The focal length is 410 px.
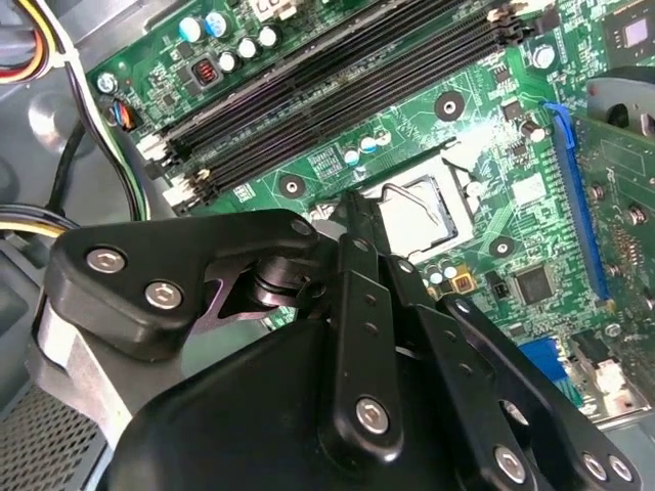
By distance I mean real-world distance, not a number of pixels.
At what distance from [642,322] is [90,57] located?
257 millimetres

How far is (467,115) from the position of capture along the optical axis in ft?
0.55

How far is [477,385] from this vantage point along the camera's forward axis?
0.271 feet

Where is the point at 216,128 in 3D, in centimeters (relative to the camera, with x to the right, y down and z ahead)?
(-4.5, -4.7, 16.5)

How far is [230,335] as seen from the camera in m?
0.20

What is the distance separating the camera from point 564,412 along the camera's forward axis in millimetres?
91

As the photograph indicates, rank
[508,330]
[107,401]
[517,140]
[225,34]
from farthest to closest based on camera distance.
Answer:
[508,330], [517,140], [225,34], [107,401]

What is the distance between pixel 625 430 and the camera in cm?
19.5

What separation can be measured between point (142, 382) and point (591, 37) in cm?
18.9

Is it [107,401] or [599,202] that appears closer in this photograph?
[107,401]

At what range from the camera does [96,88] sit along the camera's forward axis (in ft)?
0.54

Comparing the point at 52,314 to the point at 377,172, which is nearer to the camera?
the point at 52,314

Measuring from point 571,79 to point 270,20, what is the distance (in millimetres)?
121

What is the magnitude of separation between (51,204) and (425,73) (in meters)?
0.18

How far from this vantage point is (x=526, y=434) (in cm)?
9.3

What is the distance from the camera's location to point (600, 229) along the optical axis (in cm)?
17.2

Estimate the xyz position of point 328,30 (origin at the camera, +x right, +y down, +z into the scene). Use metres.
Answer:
(0.001, -0.079, 0.150)

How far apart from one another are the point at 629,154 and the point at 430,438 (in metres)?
0.11

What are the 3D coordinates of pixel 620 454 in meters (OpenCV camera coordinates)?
(0.063, 0.046, 0.086)

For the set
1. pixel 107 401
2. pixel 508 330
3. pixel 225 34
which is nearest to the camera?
pixel 107 401

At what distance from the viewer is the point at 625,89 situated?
0.400 ft

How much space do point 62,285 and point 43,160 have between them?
0.526 ft
